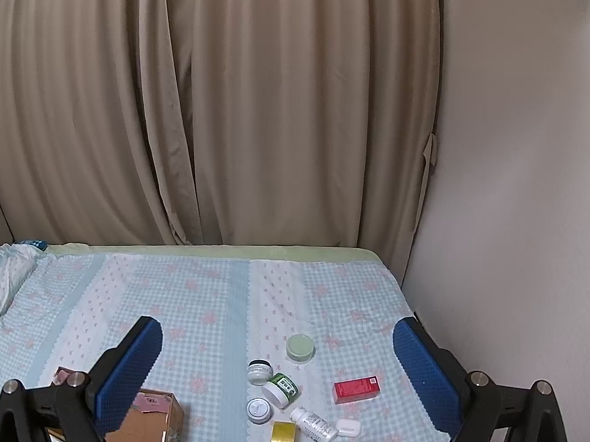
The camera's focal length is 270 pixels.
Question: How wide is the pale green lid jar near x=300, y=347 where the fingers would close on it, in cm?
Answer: 7.2 cm

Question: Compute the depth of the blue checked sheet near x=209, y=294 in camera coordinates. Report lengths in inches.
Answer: 32.5 in

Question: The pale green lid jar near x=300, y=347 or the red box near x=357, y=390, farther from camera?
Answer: the pale green lid jar

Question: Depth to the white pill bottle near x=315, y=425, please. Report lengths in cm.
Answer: 46.8 cm

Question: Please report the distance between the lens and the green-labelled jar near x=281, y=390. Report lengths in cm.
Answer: 51.4 cm

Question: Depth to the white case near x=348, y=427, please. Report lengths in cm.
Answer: 47.5 cm

